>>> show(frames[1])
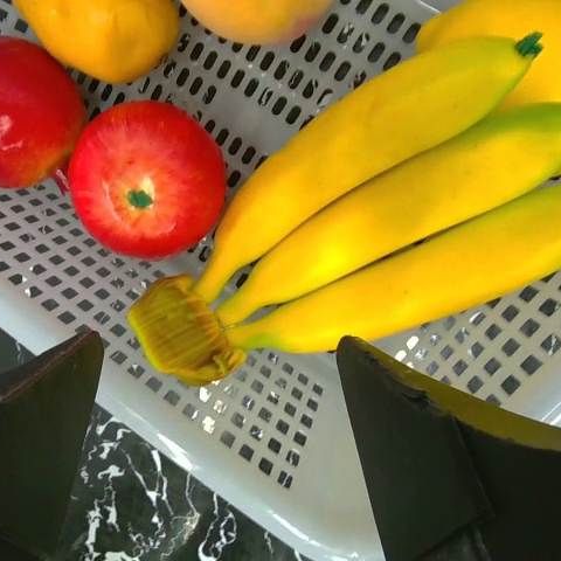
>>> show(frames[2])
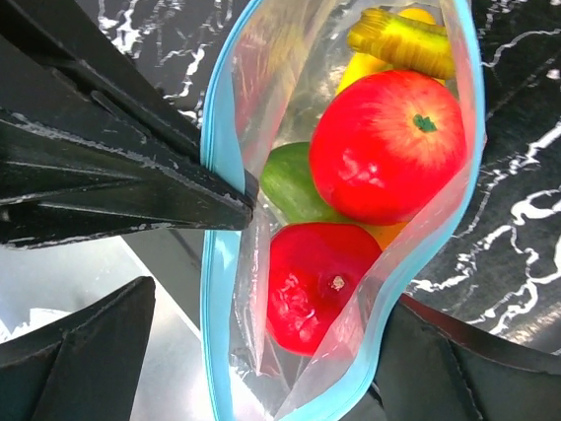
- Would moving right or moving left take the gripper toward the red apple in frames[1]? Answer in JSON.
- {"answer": "left"}
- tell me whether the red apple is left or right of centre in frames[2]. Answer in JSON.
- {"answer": "right"}
